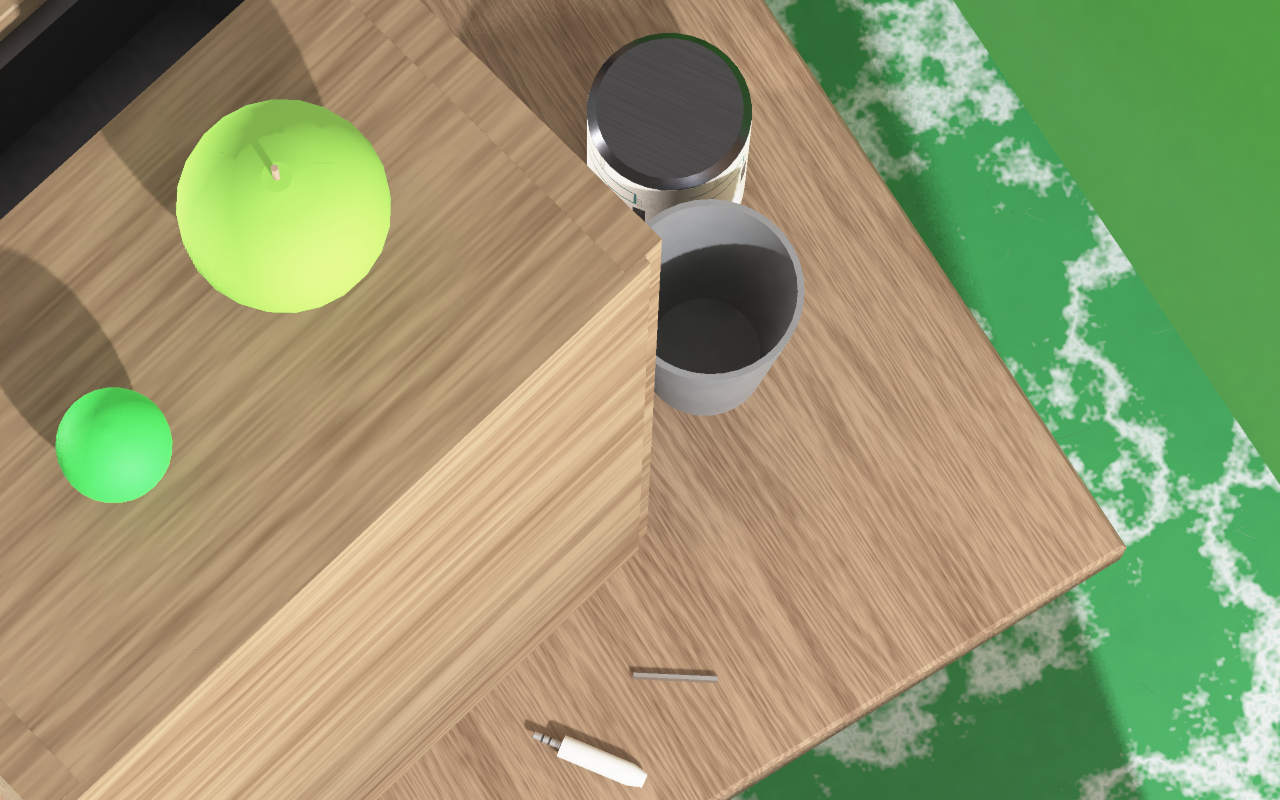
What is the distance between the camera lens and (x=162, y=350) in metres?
1.49

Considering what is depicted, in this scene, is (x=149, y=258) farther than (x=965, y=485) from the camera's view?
No

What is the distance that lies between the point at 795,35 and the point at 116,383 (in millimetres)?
1321

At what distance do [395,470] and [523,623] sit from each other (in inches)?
15.66

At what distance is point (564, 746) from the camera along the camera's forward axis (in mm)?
1923

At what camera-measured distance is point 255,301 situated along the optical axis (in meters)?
1.45

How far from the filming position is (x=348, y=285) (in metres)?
1.46

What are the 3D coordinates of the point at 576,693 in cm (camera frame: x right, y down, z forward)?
(-2.9, 13.4, 193.9)

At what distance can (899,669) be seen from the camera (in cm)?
194.4

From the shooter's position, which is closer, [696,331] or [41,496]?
[41,496]

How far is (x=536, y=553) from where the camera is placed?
1.76 metres

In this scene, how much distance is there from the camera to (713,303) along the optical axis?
198.2 centimetres

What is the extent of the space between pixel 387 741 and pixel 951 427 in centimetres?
32.0

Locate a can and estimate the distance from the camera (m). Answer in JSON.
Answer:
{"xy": [669, 123], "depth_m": 1.892}

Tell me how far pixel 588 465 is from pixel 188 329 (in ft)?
0.84

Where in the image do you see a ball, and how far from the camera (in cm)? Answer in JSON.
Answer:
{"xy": [113, 445], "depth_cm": 143.9}

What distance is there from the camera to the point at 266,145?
1.44 meters

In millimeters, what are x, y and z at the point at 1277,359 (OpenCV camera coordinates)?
(381, -24, 2539)

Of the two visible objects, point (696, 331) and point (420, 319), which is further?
point (696, 331)
